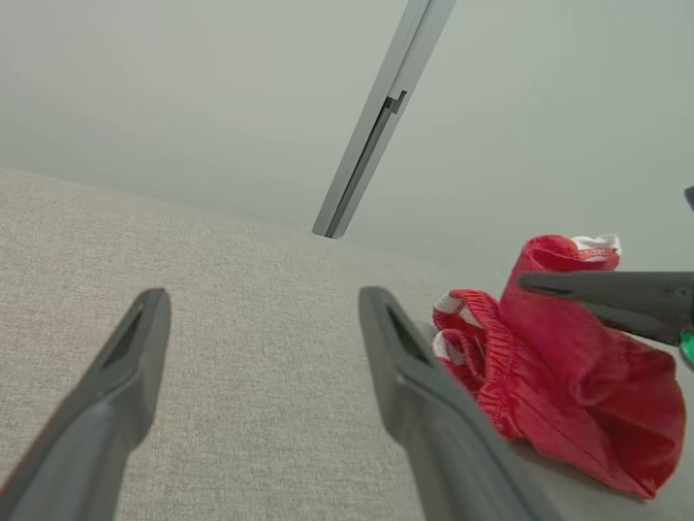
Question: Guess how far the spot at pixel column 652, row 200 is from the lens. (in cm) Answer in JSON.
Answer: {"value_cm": 101.8}

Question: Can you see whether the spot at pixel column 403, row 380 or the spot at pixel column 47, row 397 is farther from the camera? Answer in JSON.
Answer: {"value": "spot at pixel column 47, row 397"}

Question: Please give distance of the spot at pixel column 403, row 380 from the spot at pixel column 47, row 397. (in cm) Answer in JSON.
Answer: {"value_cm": 19.0}

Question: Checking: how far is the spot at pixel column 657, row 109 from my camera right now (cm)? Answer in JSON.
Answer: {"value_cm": 90.8}

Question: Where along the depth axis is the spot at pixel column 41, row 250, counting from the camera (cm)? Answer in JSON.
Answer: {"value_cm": 28.0}

